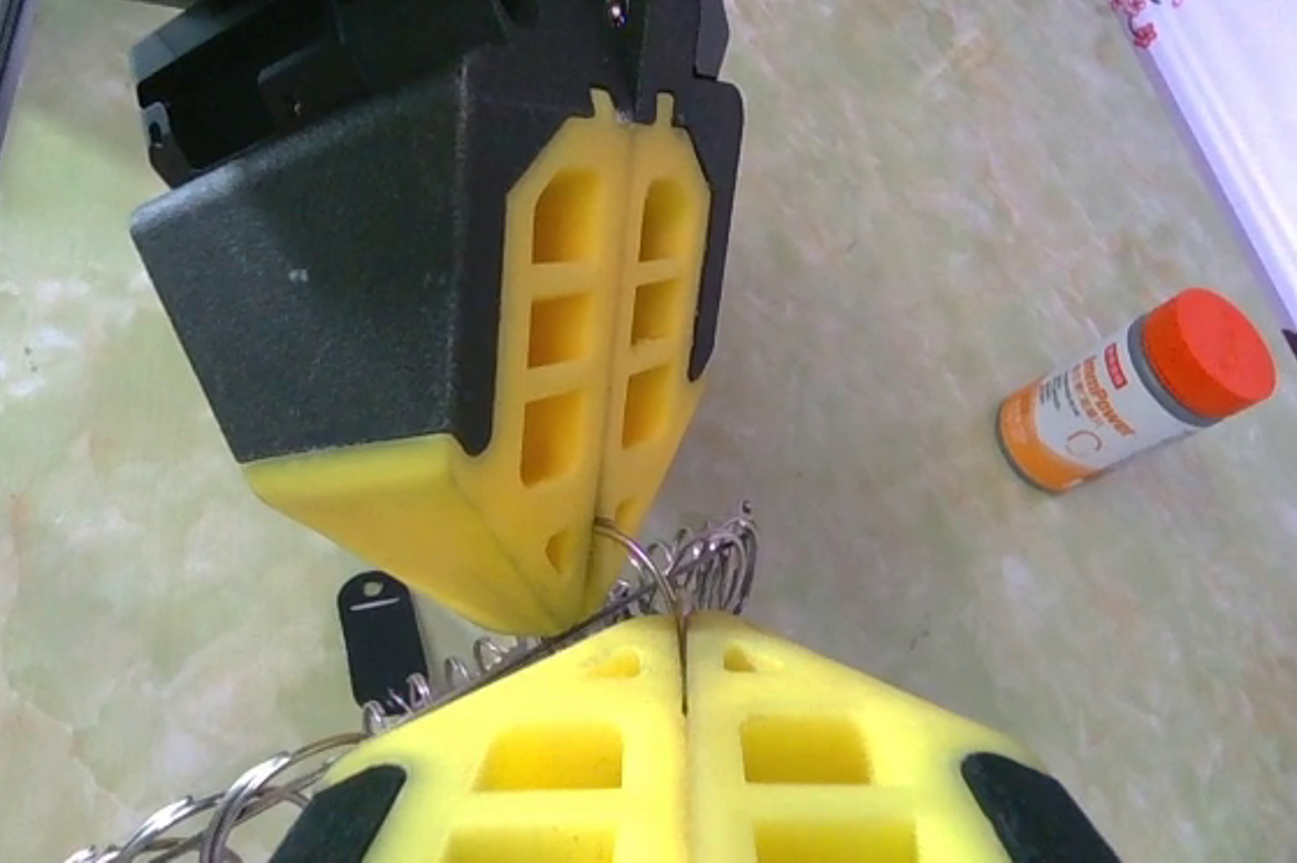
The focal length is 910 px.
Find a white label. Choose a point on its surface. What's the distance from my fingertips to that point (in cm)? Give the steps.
Where the fingertips would meet: pixel (682, 661), depth ≈ 9.3 cm
White label: pixel (1100, 416), depth ≈ 38.3 cm
Ahead = object depth - fingertip depth = 38.3 - 9.3 = 29.0 cm
Right of the fingertips ≈ 18.4 cm
Down from the fingertips ≈ 1.0 cm
Straight-line distance = √(ahead² + right² + down²) = √(29.0² + 18.4² + 1.0²) = 34.4 cm
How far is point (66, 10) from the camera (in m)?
0.339
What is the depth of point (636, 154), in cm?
10.3
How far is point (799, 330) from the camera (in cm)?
41.5
